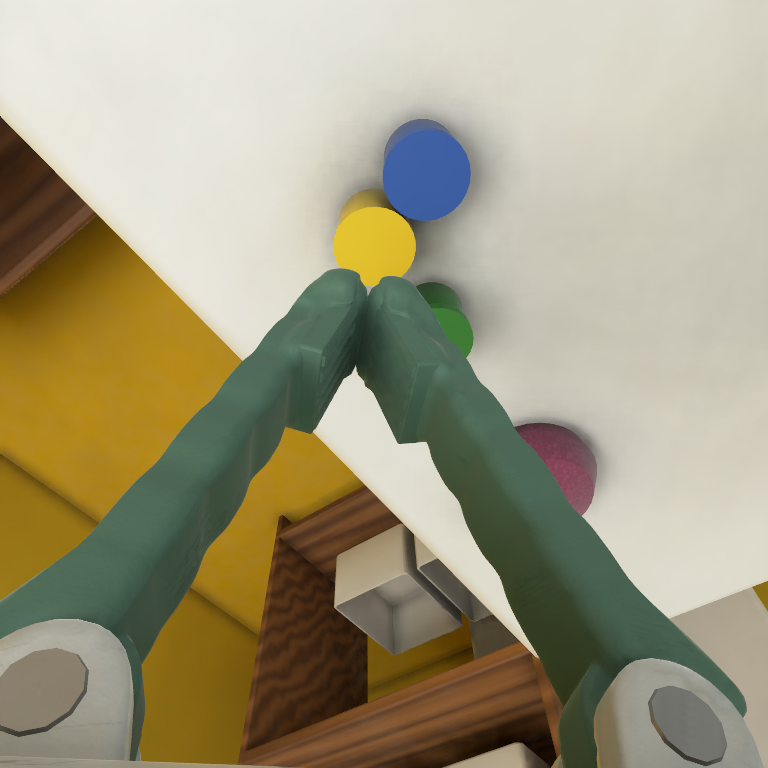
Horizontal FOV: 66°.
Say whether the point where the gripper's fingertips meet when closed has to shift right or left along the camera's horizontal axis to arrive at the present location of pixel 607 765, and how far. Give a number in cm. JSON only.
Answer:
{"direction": "right", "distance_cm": 3.4}

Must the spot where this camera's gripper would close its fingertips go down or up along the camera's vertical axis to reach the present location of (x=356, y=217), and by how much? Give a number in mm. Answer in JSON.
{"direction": "up", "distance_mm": 47}

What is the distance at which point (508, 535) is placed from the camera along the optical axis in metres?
0.111

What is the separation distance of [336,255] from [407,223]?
0.032 meters

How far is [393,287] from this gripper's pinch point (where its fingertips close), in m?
0.021

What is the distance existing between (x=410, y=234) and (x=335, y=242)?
0.031 m

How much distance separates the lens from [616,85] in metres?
0.241

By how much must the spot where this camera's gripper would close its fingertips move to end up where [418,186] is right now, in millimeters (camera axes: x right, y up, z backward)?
(20, 58, -52)

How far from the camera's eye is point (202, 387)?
1202 mm

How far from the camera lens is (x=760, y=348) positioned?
313mm

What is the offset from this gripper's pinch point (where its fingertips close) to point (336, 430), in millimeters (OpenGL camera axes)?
(-21, -46, -161)

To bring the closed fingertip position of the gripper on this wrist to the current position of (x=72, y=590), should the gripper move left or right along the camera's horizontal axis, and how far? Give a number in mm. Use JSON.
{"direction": "left", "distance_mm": 34}

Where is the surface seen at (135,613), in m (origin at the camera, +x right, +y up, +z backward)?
(-0.034, -0.032, -0.081)

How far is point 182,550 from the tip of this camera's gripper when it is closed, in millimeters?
98

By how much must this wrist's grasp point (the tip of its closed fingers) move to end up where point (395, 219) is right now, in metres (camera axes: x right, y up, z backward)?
(0.011, 0.047, -0.059)

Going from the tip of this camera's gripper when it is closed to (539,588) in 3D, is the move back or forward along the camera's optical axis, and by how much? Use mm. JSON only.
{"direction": "back", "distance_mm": 75}

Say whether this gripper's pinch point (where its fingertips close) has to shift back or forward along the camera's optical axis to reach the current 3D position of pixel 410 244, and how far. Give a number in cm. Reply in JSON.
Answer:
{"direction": "forward", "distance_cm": 6.5}

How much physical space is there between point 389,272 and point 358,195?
3.8 centimetres

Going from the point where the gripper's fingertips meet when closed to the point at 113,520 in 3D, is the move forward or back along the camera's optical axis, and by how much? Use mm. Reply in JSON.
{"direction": "back", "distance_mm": 89}

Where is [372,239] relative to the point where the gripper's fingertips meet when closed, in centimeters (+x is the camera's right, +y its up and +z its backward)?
(0.2, 4.0, -6.4)
